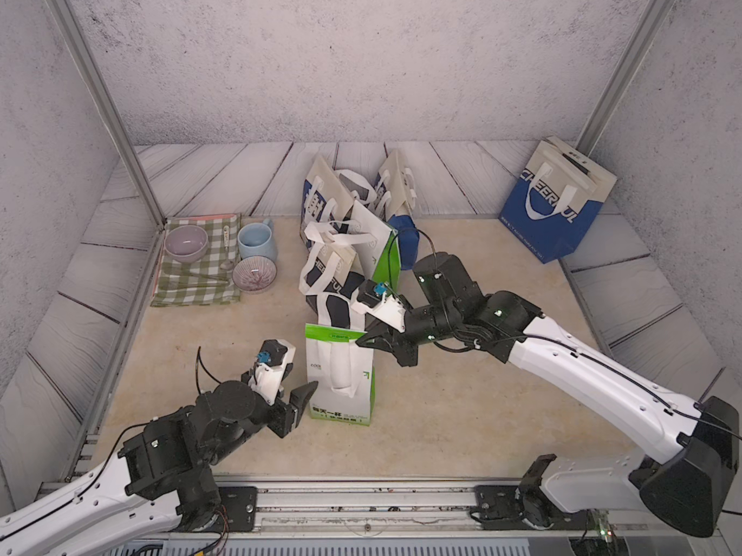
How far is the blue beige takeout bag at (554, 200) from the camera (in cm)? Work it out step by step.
Opposite edges: (525, 250), (582, 151)
True size ≈ 29.0 cm
Size in pixels = sqrt((582 - 525)^2 + (250 - 151)^2) = 114 px
Focal length ≈ 410 px
Depth = focal length * true size / size in pixels = 410 * 29.0 / 114 = 104.3 cm
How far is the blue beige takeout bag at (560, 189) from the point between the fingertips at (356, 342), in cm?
66.7
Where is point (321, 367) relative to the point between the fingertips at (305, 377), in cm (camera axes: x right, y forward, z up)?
2.7, 0.0, 1.7
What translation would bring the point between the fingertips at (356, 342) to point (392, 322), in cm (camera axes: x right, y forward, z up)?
5.0, -8.0, 4.9
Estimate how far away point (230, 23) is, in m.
0.863
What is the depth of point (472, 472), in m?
0.792
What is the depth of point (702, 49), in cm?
74.5
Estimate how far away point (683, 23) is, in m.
0.783
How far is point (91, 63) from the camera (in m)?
0.895
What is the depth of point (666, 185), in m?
0.828
